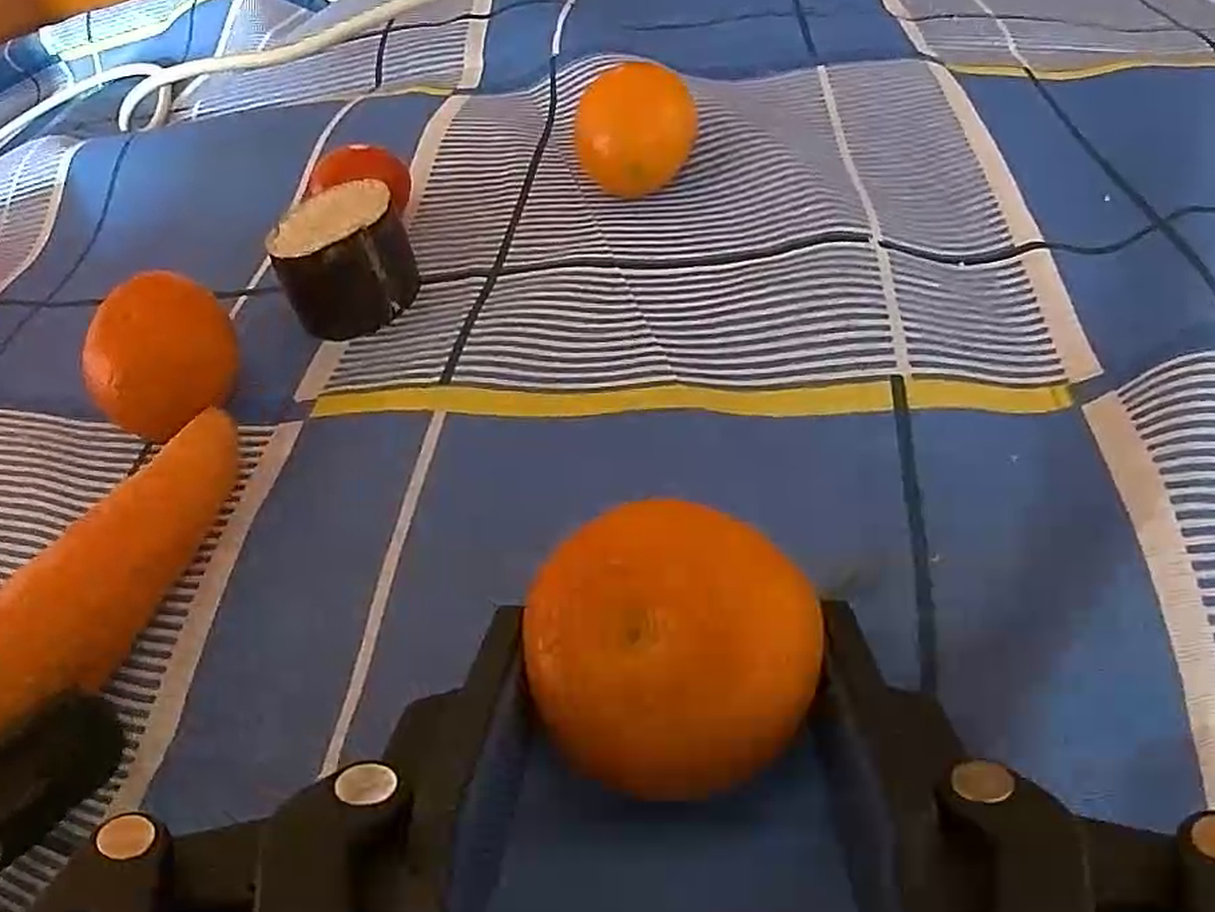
Query: 70 mm wide hole, the small orange at (x=638, y=111) pass or not
A) No
B) Yes
Result: B
Query: how far apart the small orange at (x=638, y=111) and the carrot at (x=67, y=618)
A) 107 mm
B) 440 mm
C) 275 mm
D) 172 mm
Result: D
Query: At what distance from the camera does the small orange at (x=638, y=111) appear?
A) 1640 mm
B) 199 mm
C) 813 mm
D) 403 mm
Result: B
